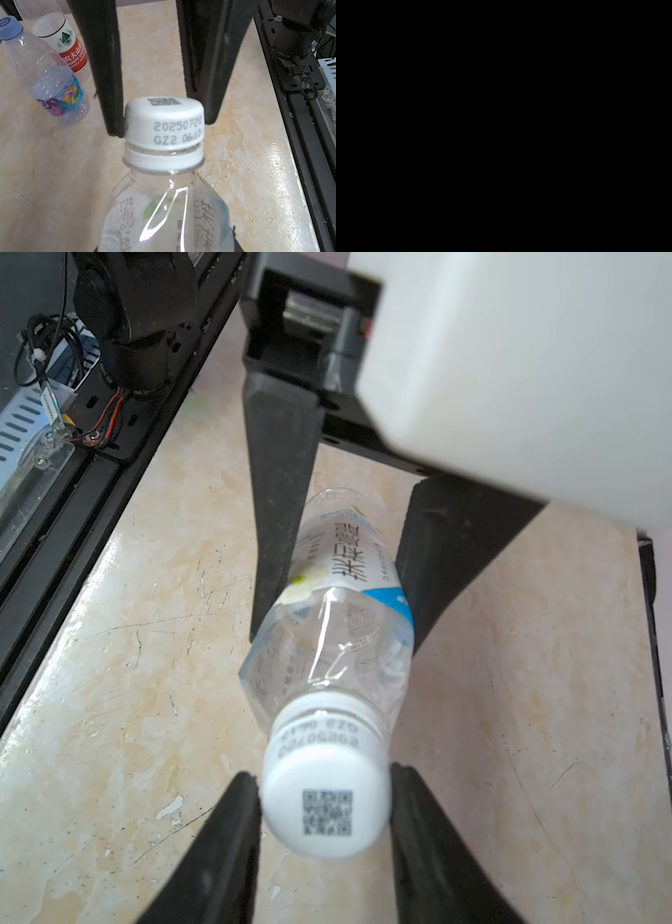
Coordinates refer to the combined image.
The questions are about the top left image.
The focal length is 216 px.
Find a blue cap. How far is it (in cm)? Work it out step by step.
Location: (7, 26)
Endpoints: (0, 19), (15, 37)
Size in the image = √((15 - 0)² + (37 - 19)²) = 23 px
Physical size ≈ 3.0 cm
Depth = focal length × physical size / size in the image = 216 × 3.0 / 23 = 28.2 cm
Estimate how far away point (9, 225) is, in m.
0.348
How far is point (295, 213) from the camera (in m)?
0.297
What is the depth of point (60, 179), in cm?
37.7
